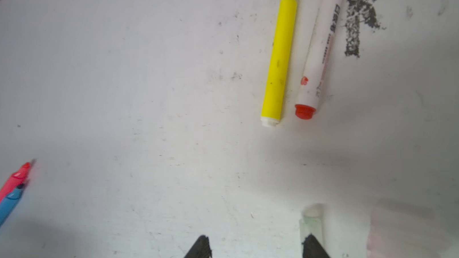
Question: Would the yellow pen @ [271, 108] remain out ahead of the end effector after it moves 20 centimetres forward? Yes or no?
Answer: No

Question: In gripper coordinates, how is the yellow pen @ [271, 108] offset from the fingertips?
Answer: Right by 1.3 centimetres, up by 3.7 centimetres, forward by 8.0 centimetres

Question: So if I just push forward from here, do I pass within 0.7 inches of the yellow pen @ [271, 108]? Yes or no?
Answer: No

